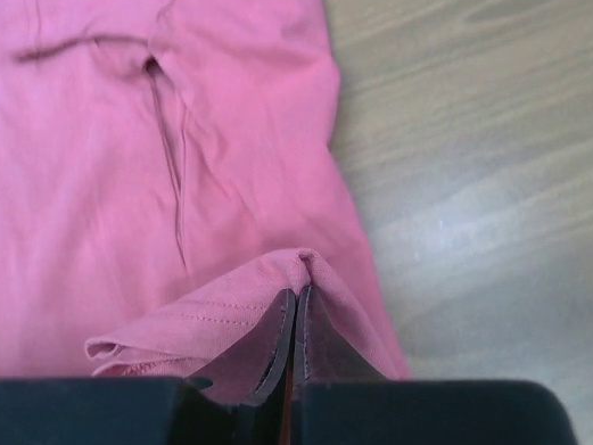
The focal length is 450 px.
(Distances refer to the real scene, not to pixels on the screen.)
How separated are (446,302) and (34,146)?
231mm

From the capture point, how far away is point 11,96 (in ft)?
0.85

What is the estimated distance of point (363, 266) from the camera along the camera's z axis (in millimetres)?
195

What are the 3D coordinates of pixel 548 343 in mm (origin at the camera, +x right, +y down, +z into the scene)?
(115, 55, 198)

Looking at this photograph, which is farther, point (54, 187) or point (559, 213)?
point (54, 187)

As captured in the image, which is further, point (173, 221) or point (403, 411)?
point (173, 221)

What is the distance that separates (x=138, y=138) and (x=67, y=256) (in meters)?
0.07

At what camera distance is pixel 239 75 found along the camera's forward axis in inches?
9.05

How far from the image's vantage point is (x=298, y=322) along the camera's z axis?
11.0 centimetres

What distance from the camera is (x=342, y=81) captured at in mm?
234

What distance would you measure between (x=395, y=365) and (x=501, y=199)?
94 mm

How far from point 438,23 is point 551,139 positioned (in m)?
0.08

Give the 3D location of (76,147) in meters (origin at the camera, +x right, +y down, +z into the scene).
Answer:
(-0.116, -0.040, 0.244)

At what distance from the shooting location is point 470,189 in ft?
0.70

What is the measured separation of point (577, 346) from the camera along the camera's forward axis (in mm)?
195

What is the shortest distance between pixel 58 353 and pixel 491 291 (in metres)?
0.21

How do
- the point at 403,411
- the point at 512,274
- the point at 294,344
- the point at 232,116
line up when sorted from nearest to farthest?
the point at 403,411 < the point at 294,344 < the point at 512,274 < the point at 232,116

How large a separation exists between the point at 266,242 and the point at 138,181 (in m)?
0.08

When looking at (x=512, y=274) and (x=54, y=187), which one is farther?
(x=54, y=187)

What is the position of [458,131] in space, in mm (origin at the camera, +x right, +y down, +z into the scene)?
(80, -45, 221)

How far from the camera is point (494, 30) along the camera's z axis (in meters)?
0.23

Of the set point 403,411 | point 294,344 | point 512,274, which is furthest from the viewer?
point 512,274

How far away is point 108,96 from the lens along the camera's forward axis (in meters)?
0.25
